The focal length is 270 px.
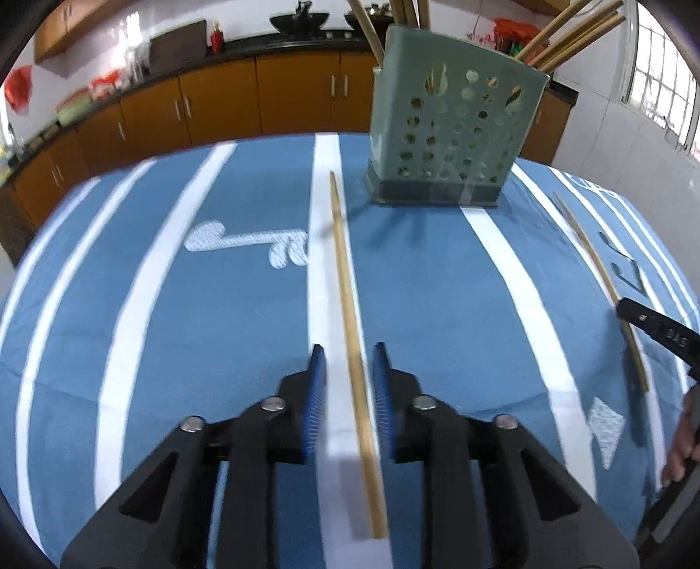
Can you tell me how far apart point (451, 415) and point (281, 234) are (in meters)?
0.161

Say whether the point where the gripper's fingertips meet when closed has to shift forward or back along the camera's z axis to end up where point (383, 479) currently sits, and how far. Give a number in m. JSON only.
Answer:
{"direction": "back", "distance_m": 0.036}

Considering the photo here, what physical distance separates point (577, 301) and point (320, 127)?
1325 mm

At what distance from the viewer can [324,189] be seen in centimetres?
22.9

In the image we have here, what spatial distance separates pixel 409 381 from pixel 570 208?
35.3cm

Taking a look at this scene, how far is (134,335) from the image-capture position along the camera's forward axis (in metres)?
0.128

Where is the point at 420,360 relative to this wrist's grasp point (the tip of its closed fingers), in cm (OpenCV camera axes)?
(3.7, 0.5, 0.2)

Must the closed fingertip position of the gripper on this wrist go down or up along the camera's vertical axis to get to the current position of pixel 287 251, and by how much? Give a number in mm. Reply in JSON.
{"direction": "up", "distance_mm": 57}

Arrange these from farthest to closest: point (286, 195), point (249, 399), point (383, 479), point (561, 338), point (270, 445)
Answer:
point (286, 195) > point (561, 338) > point (249, 399) > point (383, 479) > point (270, 445)

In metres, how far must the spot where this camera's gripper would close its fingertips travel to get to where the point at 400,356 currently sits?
0.027

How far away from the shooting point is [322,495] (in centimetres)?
8.9

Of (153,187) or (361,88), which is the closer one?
(153,187)

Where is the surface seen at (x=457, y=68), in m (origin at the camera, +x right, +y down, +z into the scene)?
(0.071, -0.141, 0.124)

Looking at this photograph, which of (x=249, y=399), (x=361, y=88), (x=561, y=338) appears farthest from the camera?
(x=361, y=88)

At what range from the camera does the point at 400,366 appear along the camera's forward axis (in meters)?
0.130

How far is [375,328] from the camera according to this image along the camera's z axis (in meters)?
0.143

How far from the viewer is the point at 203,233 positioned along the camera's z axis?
18.7cm

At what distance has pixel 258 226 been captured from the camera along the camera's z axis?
0.194m

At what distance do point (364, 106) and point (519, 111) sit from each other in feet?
3.975

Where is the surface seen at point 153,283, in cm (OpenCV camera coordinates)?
(-13.8, -0.1, 15.5)

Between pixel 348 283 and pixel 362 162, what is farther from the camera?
pixel 362 162

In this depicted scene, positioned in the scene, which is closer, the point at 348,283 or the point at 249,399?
the point at 249,399

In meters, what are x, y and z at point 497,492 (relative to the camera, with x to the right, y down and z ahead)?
(0.038, 0.053, 0.045)

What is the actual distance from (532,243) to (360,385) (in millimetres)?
198

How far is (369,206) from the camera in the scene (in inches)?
8.44

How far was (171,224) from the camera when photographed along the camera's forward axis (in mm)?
195

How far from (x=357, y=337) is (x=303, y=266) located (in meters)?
0.059
